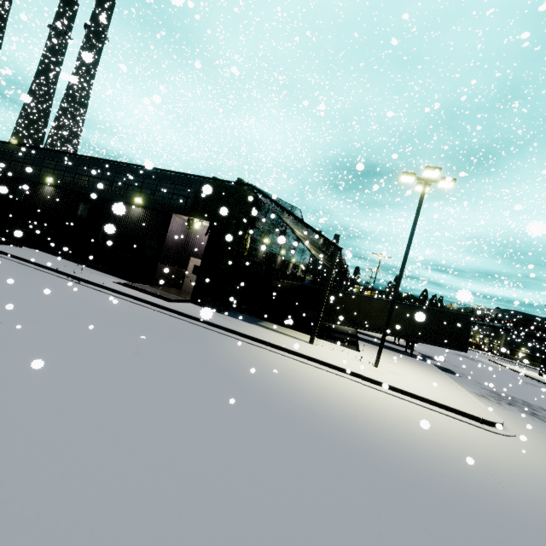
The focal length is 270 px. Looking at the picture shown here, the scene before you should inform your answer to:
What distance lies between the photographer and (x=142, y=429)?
461cm

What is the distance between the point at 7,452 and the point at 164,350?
199 inches

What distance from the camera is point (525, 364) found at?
190 ft

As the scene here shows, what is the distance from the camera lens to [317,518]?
3818 millimetres

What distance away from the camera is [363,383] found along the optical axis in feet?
35.7

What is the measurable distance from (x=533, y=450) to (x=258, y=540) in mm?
10705

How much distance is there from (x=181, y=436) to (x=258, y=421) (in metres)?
1.79

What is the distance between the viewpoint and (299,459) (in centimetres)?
502

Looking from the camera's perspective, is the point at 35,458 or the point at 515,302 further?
the point at 515,302

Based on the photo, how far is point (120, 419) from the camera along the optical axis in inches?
186

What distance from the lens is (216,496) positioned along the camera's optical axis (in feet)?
12.1

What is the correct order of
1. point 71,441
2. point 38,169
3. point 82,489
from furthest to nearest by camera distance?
point 38,169
point 71,441
point 82,489

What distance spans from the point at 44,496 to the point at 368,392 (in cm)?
955

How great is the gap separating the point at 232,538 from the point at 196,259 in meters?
17.7

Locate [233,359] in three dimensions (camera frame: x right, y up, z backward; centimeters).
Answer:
(-138, -301, -948)

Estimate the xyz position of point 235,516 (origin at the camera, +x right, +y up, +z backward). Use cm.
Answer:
(-47, -310, -348)

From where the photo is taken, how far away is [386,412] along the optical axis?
8.61m

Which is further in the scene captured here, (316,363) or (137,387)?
(316,363)

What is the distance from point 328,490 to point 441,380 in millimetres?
13737

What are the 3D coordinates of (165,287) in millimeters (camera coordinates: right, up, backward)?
(-7350, -1017, -18594)

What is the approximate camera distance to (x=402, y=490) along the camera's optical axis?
4988mm

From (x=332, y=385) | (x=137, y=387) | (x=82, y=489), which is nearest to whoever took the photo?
(x=82, y=489)

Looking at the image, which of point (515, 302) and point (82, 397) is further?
point (515, 302)
